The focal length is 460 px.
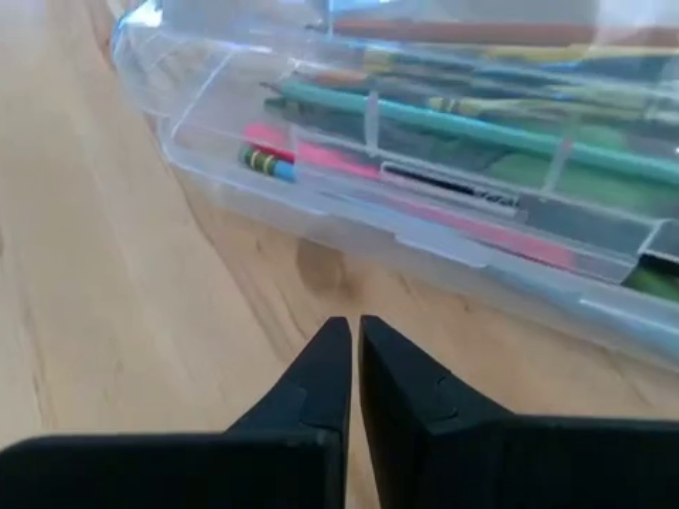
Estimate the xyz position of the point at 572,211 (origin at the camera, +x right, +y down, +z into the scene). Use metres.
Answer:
(0.072, -0.013, 0.149)

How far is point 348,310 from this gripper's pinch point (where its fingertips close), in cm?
4.9

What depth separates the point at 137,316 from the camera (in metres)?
0.172

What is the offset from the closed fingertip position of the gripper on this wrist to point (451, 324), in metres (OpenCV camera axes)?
(0.033, 0.003, 0.039)

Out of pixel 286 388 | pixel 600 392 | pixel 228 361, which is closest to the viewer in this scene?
pixel 286 388

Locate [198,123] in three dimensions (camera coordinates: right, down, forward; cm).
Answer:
(-6.0, -5.6, 19.3)

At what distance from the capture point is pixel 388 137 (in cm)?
17.4

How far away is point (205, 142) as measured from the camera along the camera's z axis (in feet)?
0.618

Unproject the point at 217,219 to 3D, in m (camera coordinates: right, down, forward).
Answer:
(-0.050, -0.014, 0.185)

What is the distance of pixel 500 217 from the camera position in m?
0.154

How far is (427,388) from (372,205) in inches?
3.87

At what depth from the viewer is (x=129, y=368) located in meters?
0.163

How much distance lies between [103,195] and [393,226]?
0.443 ft

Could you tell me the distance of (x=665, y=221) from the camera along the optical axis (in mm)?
143

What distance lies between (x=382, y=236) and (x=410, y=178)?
2.5cm

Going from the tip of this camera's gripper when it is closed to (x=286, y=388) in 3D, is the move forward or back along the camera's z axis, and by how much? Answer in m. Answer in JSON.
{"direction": "back", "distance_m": 0.040}

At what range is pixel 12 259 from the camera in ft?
0.644

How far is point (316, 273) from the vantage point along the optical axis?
0.166 metres

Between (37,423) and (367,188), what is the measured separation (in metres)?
0.147

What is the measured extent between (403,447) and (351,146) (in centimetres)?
12.6

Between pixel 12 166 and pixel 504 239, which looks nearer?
pixel 504 239

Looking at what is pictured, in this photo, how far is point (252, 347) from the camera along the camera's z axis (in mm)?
158

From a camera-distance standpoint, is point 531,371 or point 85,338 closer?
point 531,371

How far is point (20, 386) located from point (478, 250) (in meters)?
0.175

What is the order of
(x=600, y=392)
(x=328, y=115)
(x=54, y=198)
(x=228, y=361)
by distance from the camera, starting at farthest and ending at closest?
(x=54, y=198), (x=328, y=115), (x=228, y=361), (x=600, y=392)

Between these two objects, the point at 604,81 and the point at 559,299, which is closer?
the point at 559,299

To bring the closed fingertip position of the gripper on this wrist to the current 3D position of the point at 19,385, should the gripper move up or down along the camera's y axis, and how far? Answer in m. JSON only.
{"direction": "down", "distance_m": 0.031}
